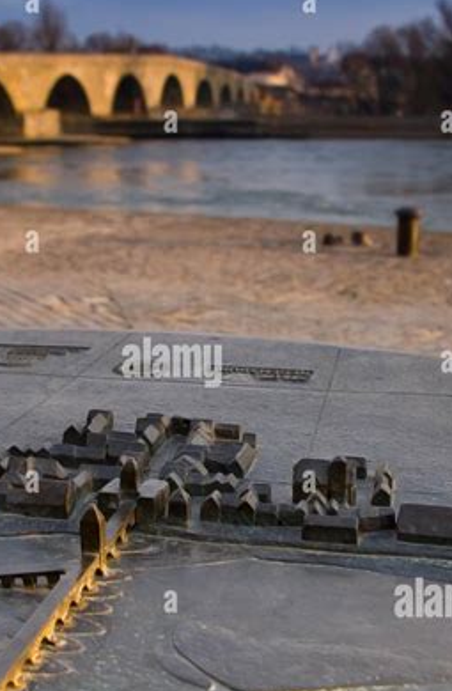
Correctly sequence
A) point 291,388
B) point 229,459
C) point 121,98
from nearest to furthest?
point 229,459 < point 291,388 < point 121,98

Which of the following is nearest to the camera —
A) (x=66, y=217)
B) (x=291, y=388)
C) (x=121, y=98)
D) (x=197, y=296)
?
(x=291, y=388)

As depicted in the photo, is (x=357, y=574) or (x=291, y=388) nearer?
(x=357, y=574)

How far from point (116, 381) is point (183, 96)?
68.3 meters

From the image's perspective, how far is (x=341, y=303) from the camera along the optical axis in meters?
10.9

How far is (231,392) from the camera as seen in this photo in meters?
5.47

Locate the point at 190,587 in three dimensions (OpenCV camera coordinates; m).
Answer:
(-0.10, 0.69, 3.04)

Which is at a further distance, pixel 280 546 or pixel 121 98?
pixel 121 98

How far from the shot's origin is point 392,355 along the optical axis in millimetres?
6372

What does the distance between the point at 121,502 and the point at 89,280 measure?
8923 millimetres

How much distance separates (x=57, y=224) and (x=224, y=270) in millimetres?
5589

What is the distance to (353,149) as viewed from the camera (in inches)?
1616

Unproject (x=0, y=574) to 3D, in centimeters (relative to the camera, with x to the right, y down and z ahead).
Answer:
(-66, 67, 309)

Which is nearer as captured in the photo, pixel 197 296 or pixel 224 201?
pixel 197 296

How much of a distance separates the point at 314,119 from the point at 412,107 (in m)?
13.7

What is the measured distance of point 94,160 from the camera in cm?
3431

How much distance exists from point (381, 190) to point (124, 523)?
2244 cm

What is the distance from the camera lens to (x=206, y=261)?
13.8 m

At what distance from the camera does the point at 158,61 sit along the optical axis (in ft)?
206

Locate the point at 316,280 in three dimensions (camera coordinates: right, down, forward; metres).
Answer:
(1.03, -0.73, 12.43)

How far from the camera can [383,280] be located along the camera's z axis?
12432 mm

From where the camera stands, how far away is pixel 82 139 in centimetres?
4229

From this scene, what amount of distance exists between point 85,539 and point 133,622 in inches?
15.2
